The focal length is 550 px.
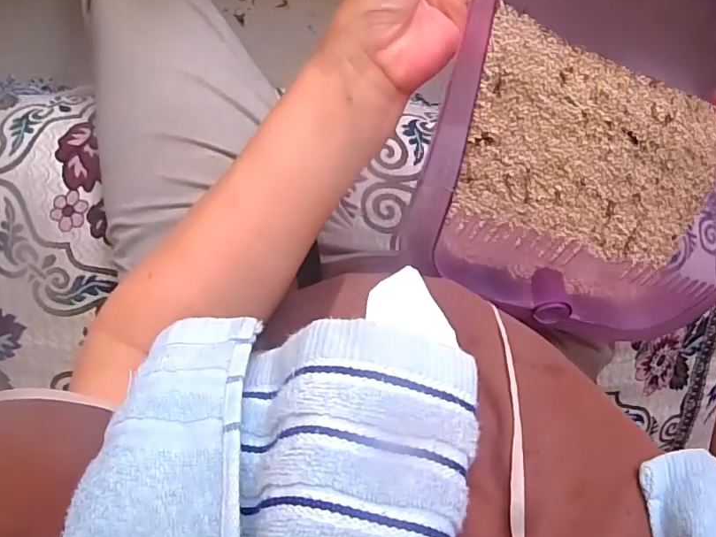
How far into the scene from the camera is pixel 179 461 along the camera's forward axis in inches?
6.46

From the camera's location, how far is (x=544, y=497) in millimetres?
185

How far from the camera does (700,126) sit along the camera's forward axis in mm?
301

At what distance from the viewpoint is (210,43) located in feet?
1.347

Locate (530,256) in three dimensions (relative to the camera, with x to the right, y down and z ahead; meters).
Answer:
(0.111, -0.007, 0.338)

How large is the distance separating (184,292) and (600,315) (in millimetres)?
262

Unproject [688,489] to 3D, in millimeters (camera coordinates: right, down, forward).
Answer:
(130, 92, 176)

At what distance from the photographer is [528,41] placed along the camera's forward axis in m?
0.277

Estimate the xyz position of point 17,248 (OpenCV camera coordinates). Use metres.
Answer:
(-0.310, -0.011, 0.427)

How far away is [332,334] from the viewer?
0.589 feet

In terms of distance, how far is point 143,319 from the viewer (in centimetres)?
25.6

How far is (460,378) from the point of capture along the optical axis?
173 millimetres

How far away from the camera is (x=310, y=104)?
0.259m
